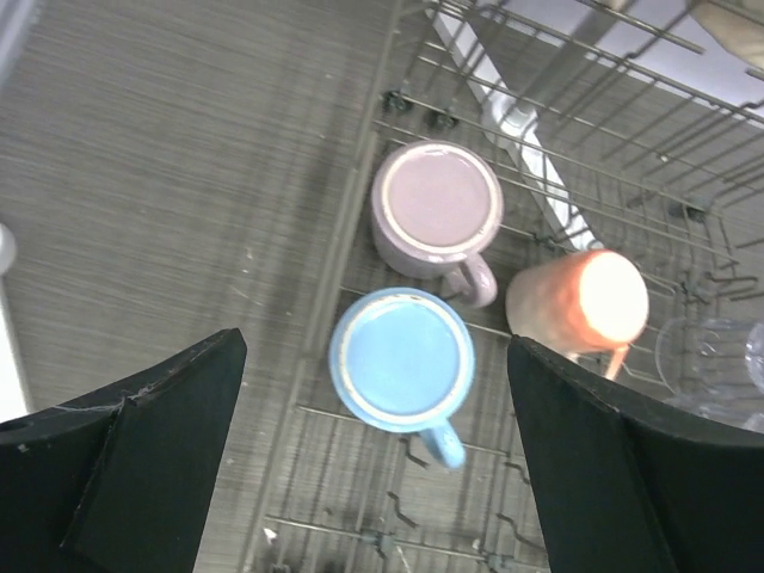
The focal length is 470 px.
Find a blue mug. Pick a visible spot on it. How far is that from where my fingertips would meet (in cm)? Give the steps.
Where the fingertips would meet: at (375, 341), depth ≈ 14.9 cm
Blue mug: at (401, 351), depth ≈ 33.2 cm
Ahead = object depth − fingertip depth = 33.2 − 14.9 = 18.3 cm
Right of the fingertips ≈ 1.6 cm
Down from the fingertips ≈ 2.8 cm
Distance = √(ahead² + right² + down²) = √(18.3² + 1.6² + 2.8²) = 18.6 cm
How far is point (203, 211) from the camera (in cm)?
43.4
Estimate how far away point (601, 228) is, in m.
0.543
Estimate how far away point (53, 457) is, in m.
0.063
